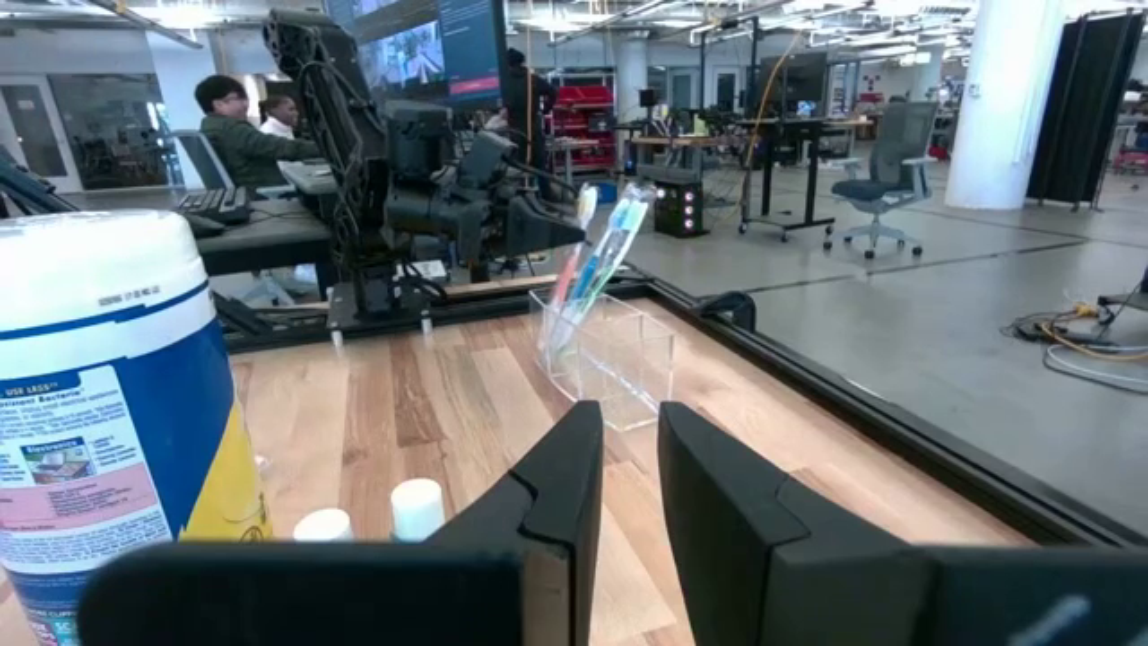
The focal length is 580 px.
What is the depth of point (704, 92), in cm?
518.0
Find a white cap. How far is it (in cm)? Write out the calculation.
Location: (417, 496)
Opposite edges: (391, 510), (443, 510)
Size in pixels = 443 - 391 = 52 px
True size ≈ 2.3 cm
Distance from the camera = focal length × true size / size in pixels = 580 × 2.3 / 52 = 25.7 cm
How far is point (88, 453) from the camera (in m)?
0.239
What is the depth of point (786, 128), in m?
4.652
